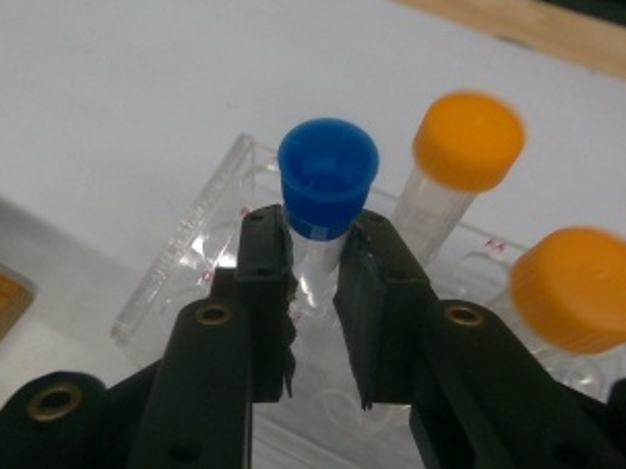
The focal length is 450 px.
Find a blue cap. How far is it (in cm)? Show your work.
Position in the image: (327, 153)
Edge pixels: (282, 178), (372, 178)
Span in pixels = 372 - 282 = 90 px
Physical span ≈ 1.4 cm
Distance = focal length · physical span / span in pixels = 450 · 1.4 / 90 = 7.0 cm
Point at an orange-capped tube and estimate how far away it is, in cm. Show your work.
Position in the image: (467, 143)
Edge pixels: (414, 140), (476, 195)
Span in pixels = √((476 - 414)² + (195 - 140)²) = 83 px
Physical span ≈ 1.8 cm
Distance = focal length · physical span / span in pixels = 450 · 1.8 / 83 = 9.8 cm
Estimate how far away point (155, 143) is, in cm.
24.3
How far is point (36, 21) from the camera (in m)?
0.293
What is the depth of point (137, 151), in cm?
24.0
